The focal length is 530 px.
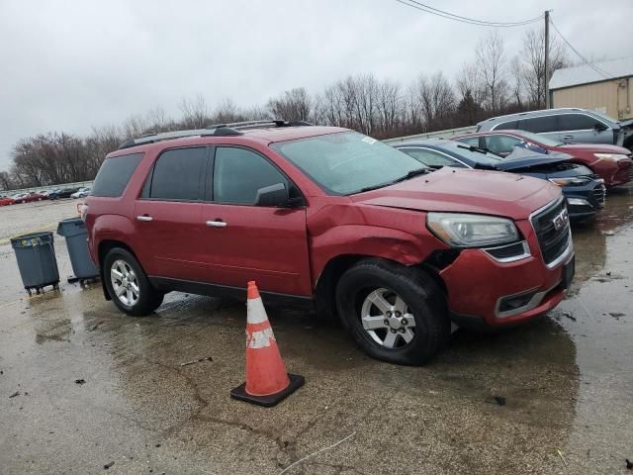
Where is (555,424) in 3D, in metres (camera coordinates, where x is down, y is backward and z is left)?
(1.05, -2.97, -1.35)

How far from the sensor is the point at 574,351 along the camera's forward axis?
3.81 meters

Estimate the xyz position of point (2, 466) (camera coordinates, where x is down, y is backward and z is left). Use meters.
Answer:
(1.42, -3.27, 1.95)

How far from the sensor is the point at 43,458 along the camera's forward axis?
3303 millimetres

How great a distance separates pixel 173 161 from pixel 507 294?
11.1 ft

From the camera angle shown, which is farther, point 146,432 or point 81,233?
point 81,233

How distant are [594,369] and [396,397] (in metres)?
1.35

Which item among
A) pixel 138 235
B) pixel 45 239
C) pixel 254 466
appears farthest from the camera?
pixel 45 239

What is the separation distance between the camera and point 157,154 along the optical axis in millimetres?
5414

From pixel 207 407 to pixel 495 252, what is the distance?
7.29 ft

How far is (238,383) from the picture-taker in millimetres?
3984

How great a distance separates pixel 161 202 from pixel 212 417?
2423 mm

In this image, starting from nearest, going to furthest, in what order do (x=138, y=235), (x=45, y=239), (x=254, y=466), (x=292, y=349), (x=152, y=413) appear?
1. (x=254, y=466)
2. (x=152, y=413)
3. (x=292, y=349)
4. (x=138, y=235)
5. (x=45, y=239)

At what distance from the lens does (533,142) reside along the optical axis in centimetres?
1028

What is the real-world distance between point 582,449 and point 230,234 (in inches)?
119

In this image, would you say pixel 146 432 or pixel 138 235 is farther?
pixel 138 235

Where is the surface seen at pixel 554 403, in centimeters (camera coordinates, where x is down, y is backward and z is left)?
(100, -318, -144)

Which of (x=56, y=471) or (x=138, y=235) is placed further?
(x=138, y=235)

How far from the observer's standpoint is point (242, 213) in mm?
4457

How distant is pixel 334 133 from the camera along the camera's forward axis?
5.05 metres

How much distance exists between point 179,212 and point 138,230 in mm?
700

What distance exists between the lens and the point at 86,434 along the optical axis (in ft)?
11.5

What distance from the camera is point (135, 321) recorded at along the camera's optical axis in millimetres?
5902
